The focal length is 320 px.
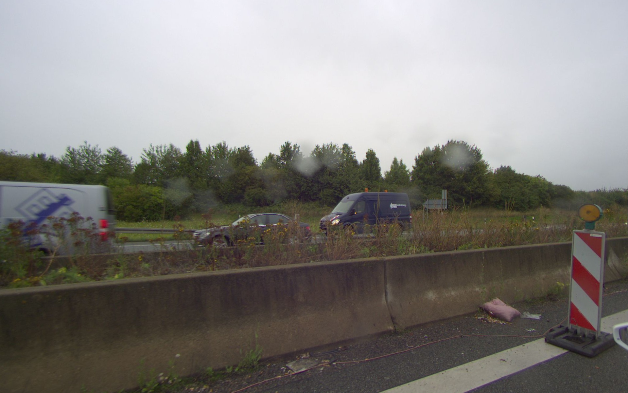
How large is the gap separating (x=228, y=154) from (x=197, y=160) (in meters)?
5.45

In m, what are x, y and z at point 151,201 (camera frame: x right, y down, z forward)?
(-3.35, 0.06, 6.57)

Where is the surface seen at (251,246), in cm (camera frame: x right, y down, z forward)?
(-97, 68, 481)

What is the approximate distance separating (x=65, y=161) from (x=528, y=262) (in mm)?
78171

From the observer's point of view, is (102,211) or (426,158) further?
(426,158)

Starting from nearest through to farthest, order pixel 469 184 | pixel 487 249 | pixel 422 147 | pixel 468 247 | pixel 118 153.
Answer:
pixel 487 249, pixel 468 247, pixel 469 184, pixel 422 147, pixel 118 153

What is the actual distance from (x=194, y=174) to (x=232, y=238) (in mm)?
54572

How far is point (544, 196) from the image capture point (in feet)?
181

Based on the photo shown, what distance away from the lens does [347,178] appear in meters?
51.9

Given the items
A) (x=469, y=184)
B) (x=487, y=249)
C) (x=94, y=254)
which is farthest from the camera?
(x=469, y=184)

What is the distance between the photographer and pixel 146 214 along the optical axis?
6.37m

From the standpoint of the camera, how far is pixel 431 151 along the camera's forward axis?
175ft

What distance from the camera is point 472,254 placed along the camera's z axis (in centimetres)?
459

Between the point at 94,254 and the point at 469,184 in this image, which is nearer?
the point at 94,254

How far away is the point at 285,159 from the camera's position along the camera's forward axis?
54.2 m

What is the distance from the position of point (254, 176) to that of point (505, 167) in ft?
150

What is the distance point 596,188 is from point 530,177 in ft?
65.2

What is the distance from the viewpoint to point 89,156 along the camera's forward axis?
6506 centimetres

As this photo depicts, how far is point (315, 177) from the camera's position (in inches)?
2085

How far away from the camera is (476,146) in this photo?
180 feet

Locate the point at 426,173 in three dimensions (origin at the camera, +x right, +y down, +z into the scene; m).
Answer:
(18.15, -4.04, 53.07)

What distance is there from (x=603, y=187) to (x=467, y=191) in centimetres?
3798
